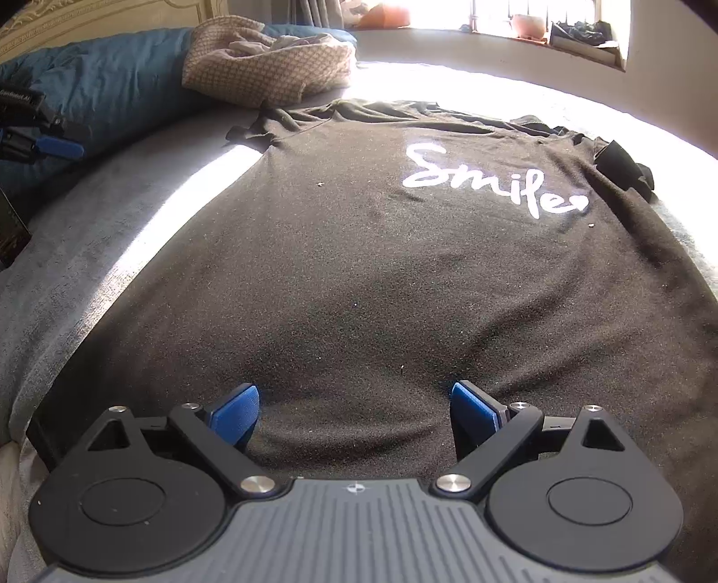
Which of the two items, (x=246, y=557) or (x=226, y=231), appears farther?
(x=226, y=231)

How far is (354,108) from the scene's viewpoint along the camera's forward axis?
0.395 m

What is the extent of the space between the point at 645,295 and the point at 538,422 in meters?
0.167

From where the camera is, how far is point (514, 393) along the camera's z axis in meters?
0.139

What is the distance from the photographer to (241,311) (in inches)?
7.19

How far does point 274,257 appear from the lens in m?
0.211

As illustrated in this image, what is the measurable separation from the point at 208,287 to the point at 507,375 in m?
0.180

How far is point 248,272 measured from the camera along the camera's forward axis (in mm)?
204

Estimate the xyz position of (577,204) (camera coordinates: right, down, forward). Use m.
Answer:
(0.186, -0.087, 0.229)

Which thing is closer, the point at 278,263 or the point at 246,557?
the point at 246,557

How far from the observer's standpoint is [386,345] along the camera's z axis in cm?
16.2

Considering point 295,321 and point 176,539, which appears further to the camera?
point 295,321

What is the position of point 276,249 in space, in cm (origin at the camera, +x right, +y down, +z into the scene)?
(-5.3, -3.9, 21.7)

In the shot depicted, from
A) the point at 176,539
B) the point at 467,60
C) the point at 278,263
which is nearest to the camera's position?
the point at 176,539

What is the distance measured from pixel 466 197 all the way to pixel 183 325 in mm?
219

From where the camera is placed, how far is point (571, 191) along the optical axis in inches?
9.55

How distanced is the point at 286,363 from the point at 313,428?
0.036 metres

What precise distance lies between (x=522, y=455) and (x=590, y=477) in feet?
0.073

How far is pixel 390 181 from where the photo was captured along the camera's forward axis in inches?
10.38

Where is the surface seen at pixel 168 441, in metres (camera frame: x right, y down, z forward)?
(-0.052, 0.037, 0.077)

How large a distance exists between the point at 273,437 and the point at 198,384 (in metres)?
0.051

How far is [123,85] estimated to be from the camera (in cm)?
43.9

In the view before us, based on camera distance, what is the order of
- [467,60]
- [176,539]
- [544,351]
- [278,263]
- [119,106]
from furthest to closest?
1. [467,60]
2. [119,106]
3. [278,263]
4. [544,351]
5. [176,539]
